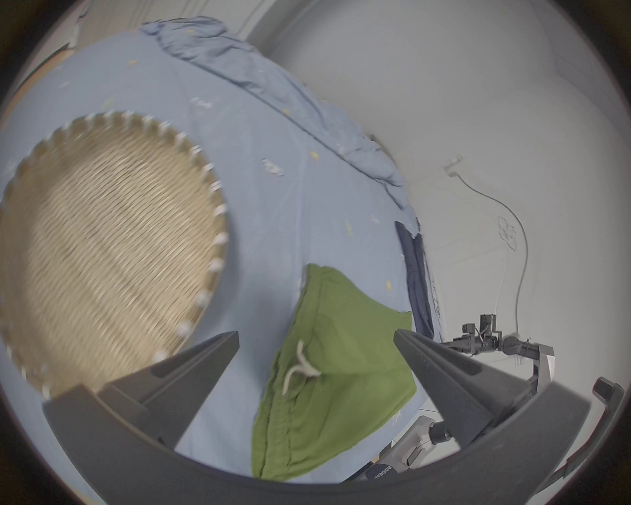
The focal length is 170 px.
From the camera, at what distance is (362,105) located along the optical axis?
1.15m

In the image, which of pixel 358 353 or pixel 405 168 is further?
pixel 405 168

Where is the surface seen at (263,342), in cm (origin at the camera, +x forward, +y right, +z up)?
(20.0, -7.0, -11.9)

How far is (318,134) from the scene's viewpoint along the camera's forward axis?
51.0 centimetres

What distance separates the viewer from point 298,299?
0.26 metres

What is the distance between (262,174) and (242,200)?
0.263ft

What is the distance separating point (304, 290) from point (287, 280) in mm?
32

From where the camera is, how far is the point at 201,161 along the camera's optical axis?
0.14 meters

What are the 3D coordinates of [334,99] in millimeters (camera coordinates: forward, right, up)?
(1123, 148, 1273)

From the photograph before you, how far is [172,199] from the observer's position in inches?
6.17

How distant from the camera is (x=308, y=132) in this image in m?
0.49

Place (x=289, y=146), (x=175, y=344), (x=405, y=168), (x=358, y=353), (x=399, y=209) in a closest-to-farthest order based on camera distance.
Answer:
(x=175, y=344) → (x=358, y=353) → (x=289, y=146) → (x=399, y=209) → (x=405, y=168)

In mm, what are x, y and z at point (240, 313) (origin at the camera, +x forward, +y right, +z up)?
(195, -95, -77)

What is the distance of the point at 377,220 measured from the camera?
0.60 m

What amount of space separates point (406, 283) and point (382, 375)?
388mm

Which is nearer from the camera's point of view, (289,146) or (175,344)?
(175,344)

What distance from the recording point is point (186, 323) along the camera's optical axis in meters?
0.10

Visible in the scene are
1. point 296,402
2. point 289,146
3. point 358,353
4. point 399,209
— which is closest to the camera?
point 296,402

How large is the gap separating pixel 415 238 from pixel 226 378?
3.159ft

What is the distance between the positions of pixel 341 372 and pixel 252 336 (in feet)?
0.45

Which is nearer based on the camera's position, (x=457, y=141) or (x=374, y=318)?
(x=374, y=318)

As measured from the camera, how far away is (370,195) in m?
0.66

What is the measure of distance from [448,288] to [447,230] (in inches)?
15.08
